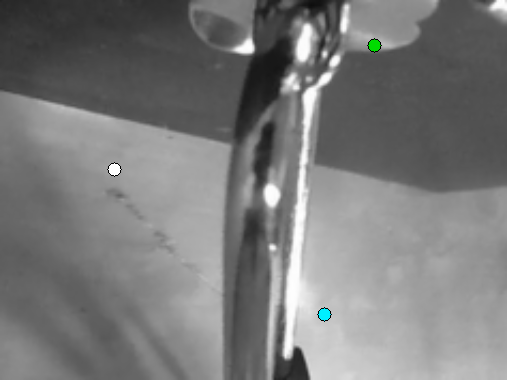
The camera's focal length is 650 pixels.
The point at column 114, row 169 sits 11cm from the camera.
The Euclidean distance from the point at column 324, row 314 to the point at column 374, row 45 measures 8cm.
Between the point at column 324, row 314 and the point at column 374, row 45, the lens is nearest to the point at column 374, row 45.
